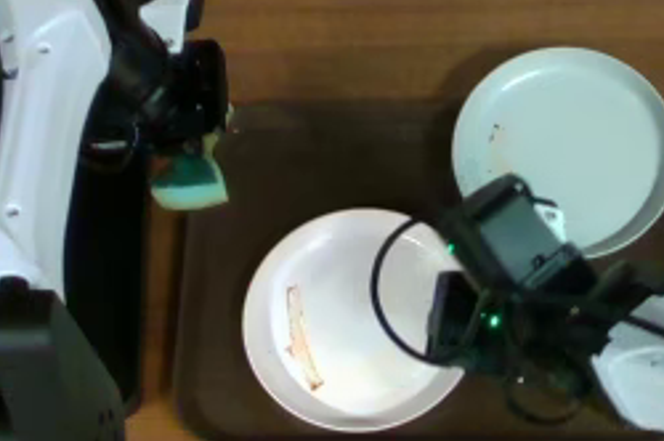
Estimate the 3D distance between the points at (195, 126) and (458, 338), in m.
0.22
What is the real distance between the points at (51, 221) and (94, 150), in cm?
25.1
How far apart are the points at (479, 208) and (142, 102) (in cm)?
22.7
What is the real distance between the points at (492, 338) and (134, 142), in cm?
26.7
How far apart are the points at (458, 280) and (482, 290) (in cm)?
1.8
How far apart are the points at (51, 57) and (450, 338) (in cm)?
32.7
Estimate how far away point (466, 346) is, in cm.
81.0
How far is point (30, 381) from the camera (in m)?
0.51
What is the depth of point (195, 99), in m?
0.79
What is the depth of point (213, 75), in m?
0.79
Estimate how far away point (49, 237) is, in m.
0.55
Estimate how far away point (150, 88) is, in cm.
74.6
